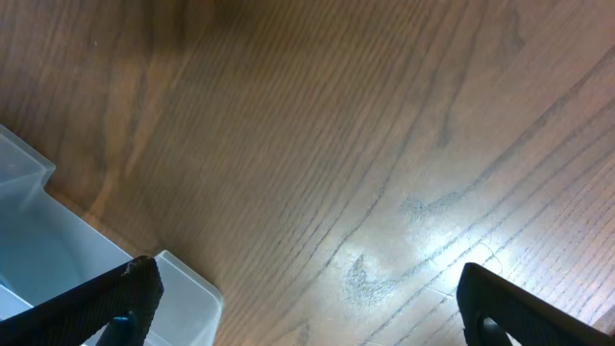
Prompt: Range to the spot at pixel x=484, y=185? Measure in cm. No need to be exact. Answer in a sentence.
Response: In camera coordinates, the spot at pixel x=484, y=185 has a depth of 22 centimeters.

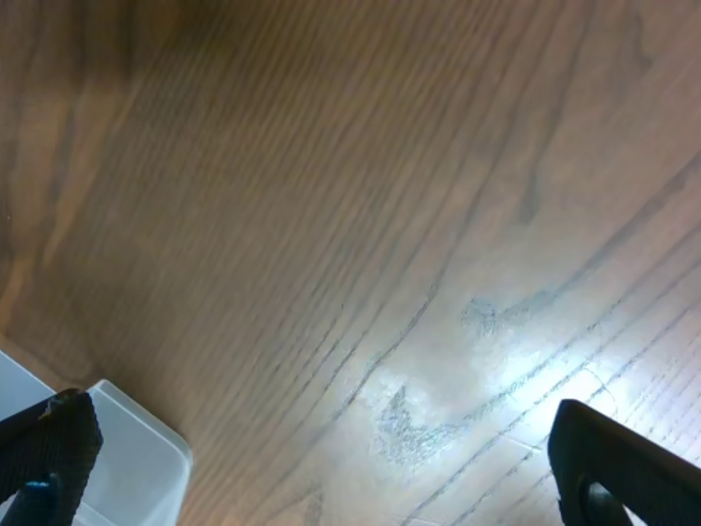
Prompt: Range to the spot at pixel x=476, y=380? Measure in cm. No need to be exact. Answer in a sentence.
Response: In camera coordinates, the spot at pixel x=476, y=380 has a depth of 24 centimeters.

